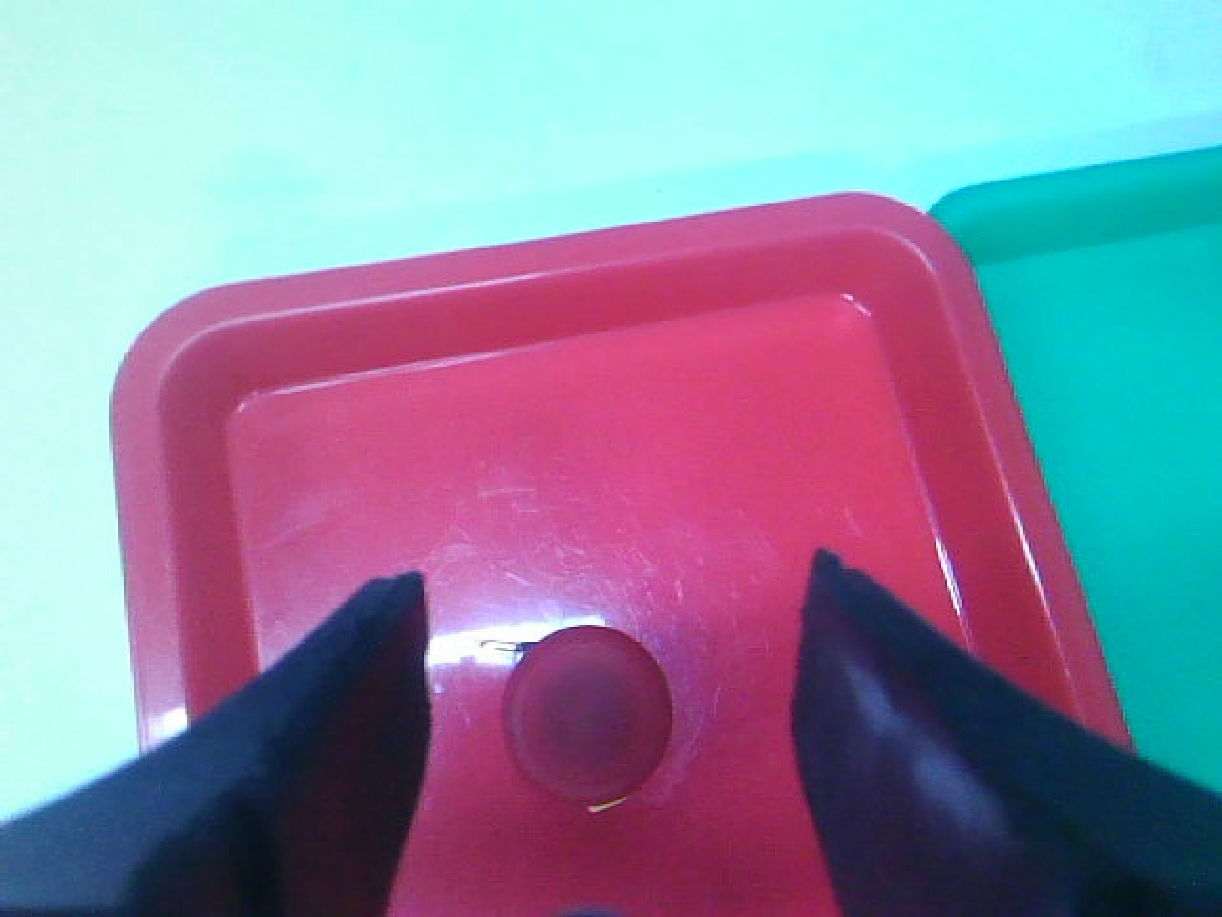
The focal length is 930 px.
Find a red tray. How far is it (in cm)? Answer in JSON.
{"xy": [617, 428], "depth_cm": 30.3}
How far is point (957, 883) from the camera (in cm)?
7.1
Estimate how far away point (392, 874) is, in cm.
9.2
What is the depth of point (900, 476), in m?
0.307
